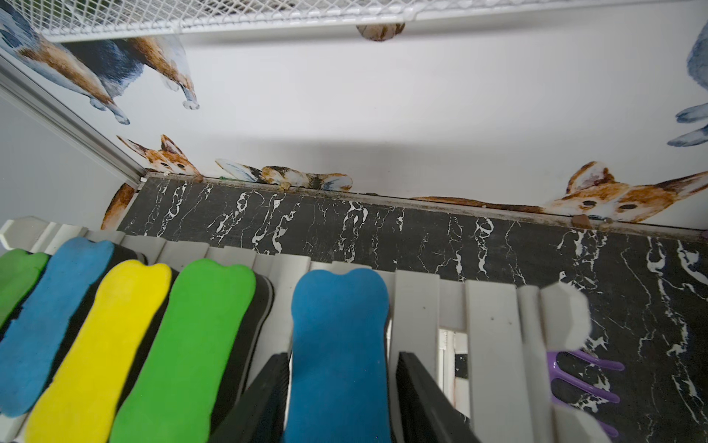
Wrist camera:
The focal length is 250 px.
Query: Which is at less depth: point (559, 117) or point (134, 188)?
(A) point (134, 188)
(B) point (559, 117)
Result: (B) point (559, 117)
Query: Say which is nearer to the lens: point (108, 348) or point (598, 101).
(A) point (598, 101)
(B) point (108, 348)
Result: (B) point (108, 348)
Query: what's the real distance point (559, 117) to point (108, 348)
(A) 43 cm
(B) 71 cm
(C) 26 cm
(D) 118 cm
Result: (A) 43 cm
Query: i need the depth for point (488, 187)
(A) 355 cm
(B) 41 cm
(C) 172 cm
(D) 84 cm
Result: (B) 41 cm
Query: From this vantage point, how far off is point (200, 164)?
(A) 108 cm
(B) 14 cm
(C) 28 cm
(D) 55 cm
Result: (D) 55 cm
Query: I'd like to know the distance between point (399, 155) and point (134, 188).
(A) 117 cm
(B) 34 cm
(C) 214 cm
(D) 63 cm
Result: (D) 63 cm
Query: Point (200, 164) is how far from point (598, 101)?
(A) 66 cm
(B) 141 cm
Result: (A) 66 cm
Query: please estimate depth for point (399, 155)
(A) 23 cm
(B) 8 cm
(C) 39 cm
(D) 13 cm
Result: (C) 39 cm
